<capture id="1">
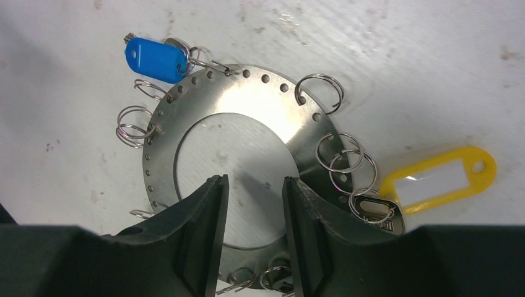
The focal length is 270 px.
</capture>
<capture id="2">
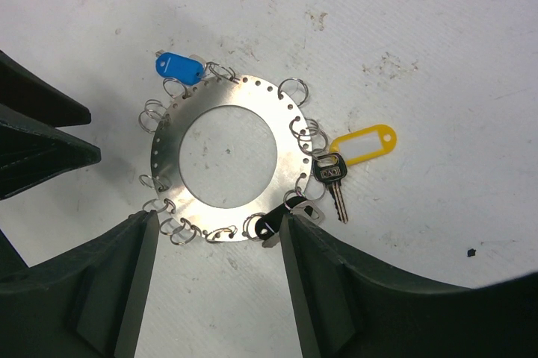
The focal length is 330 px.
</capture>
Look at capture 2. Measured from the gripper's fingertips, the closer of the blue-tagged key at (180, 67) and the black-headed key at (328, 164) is the black-headed key.
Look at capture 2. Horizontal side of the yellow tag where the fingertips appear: left
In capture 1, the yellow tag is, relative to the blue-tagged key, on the right.
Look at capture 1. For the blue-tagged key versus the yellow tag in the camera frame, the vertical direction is up.
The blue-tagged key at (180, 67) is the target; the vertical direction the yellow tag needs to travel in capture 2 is up.
